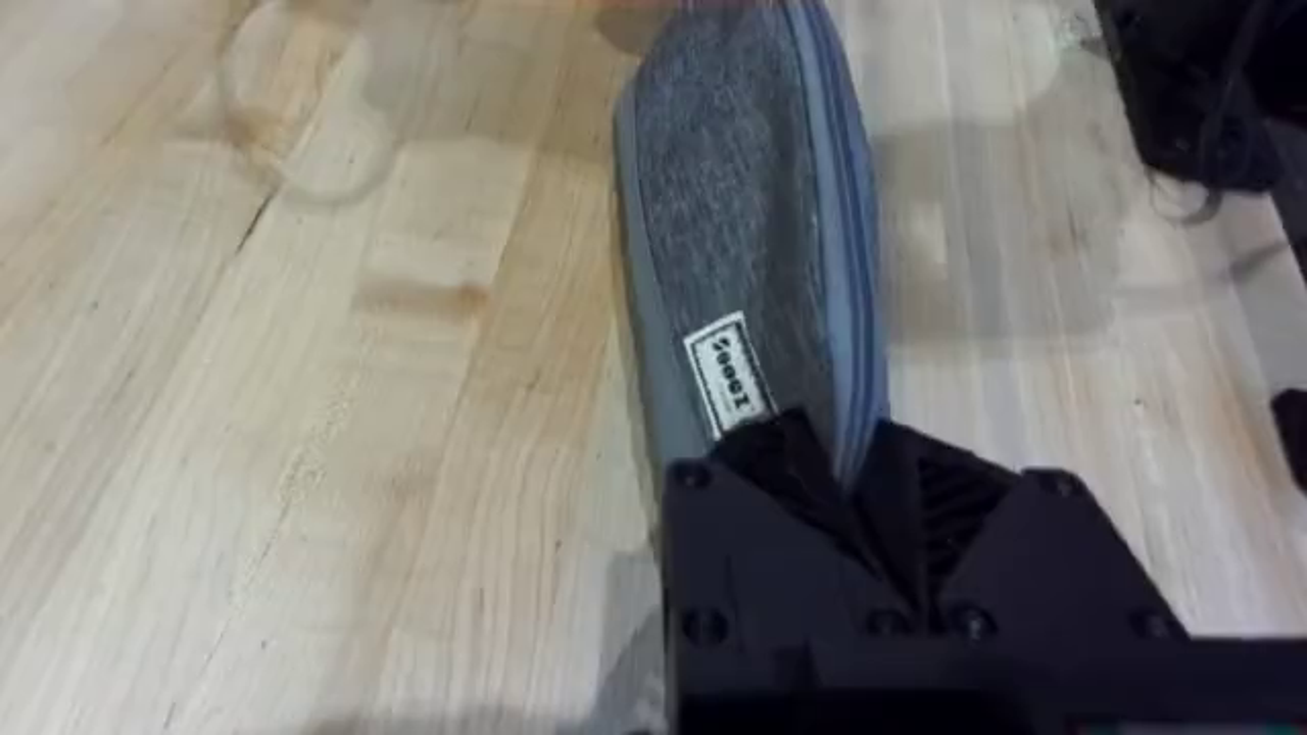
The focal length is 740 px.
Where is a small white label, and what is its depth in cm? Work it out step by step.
Position in the image: (723, 360)
Endpoints: (699, 384), (759, 365)
Apparent span = sqrt((759 - 699)^2 + (384 - 365)^2) = 63 px
Real span ≈ 1.7 cm
Distance = focal length * real span / apparent span = 740 * 1.7 / 63 = 20.0 cm
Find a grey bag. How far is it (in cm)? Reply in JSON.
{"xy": [742, 135], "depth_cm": 20.8}
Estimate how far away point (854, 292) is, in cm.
17.8
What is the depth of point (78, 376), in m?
0.24
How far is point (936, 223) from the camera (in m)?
0.33
